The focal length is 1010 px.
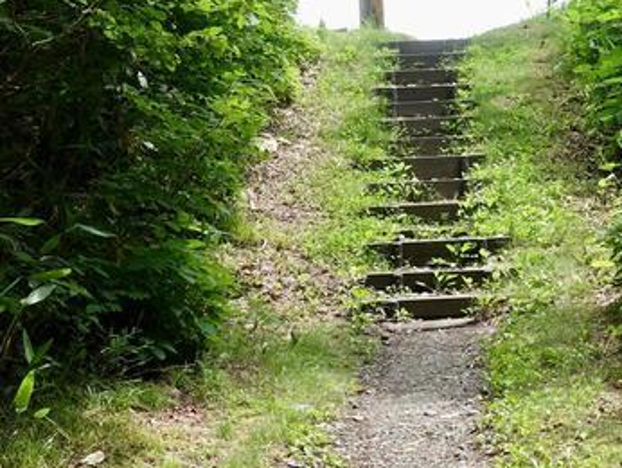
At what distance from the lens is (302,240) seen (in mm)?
9825

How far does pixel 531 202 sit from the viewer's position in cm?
997

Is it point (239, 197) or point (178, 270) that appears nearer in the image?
point (178, 270)

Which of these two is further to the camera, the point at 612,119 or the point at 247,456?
the point at 612,119

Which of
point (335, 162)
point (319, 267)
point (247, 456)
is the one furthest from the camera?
point (335, 162)

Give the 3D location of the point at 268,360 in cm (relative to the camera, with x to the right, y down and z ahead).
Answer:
(-28, 87, 708)

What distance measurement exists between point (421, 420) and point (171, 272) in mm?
1791

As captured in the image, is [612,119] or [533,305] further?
[612,119]

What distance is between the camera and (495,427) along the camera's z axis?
18.7 ft

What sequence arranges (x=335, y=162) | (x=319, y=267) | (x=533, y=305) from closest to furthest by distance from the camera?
(x=533, y=305)
(x=319, y=267)
(x=335, y=162)

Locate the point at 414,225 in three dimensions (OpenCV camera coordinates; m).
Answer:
(1.03, -0.08, 9.97)

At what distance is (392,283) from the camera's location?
8.95m

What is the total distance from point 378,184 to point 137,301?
4.96 meters

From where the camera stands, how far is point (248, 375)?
679 centimetres

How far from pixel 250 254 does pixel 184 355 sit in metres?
2.77

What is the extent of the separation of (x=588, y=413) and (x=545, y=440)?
0.37 m

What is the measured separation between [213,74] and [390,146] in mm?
5264

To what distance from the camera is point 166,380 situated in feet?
20.9

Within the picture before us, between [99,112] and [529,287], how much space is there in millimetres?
3785

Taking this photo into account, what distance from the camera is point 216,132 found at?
255 inches

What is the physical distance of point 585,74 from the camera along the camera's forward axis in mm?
11250

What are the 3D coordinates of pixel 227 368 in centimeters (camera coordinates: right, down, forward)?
(-54, 88, 685)

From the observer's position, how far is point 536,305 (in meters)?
7.69
